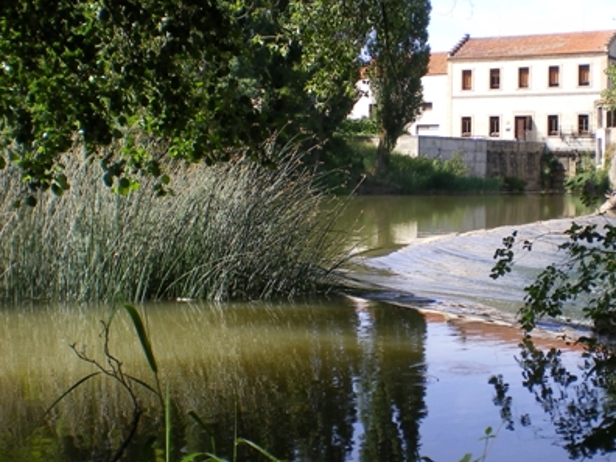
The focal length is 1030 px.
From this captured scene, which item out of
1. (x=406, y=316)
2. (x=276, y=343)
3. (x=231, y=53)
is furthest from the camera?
(x=406, y=316)

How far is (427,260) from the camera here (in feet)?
45.4

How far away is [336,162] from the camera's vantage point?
3012 centimetres

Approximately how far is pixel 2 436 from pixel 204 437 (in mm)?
980

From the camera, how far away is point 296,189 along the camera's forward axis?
10159mm

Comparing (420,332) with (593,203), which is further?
(420,332)

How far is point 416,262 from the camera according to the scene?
13673mm

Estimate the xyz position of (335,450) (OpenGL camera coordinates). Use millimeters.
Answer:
(122, -975, -4625)

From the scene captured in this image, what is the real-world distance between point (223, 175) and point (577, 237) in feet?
15.1

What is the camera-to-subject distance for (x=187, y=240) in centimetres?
960

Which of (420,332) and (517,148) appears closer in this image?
(420,332)

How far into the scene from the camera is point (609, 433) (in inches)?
116

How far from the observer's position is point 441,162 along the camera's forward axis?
1523 inches

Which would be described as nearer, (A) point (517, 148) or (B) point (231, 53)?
(B) point (231, 53)

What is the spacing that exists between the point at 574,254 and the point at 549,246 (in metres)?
9.65

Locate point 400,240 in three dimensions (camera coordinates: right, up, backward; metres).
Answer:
(1.57, -0.16, -17.41)

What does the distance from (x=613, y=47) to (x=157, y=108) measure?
5112 cm

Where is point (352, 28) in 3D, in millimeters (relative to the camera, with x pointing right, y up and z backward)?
(302, 1381, -6981)

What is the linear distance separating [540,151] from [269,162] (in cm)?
4422

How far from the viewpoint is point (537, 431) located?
5.01 meters

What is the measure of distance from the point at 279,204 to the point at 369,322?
1.73 m

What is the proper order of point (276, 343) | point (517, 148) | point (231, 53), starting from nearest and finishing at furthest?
point (231, 53)
point (276, 343)
point (517, 148)

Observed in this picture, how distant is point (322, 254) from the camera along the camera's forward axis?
10.5 metres
